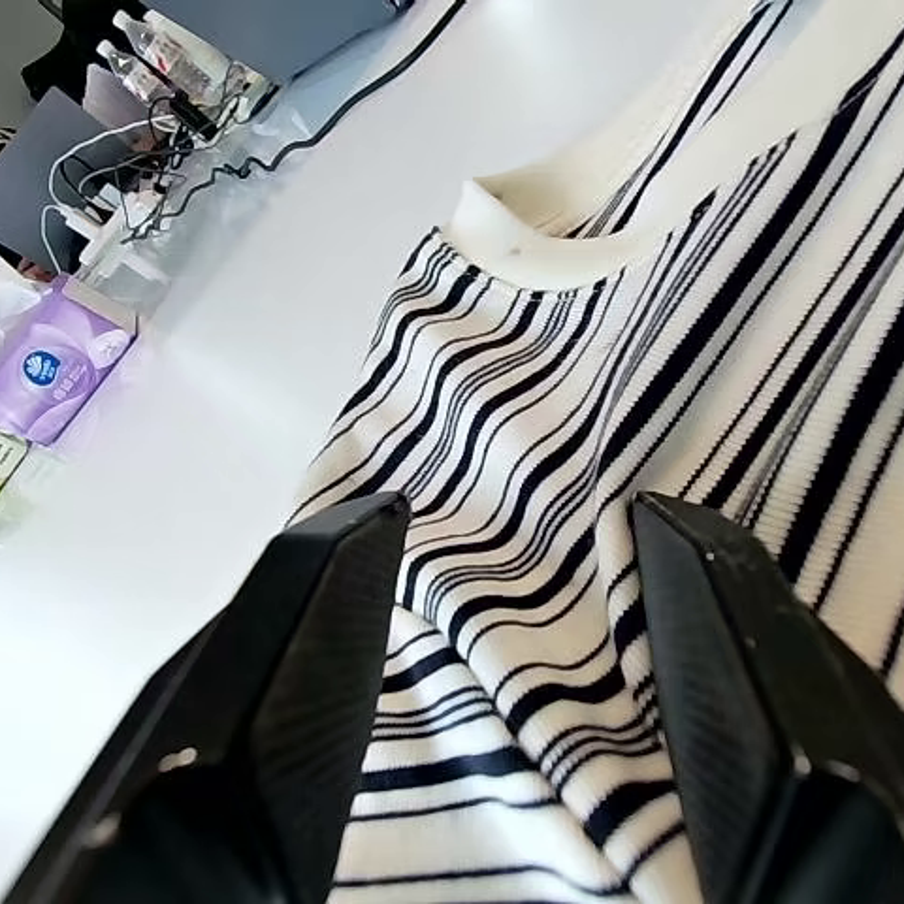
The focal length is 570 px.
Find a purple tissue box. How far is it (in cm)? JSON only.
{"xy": [53, 362], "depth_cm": 49.5}
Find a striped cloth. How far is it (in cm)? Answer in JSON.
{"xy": [869, 358], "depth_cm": 9.6}
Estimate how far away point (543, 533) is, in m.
0.120
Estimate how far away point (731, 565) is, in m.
0.069
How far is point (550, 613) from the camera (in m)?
0.107
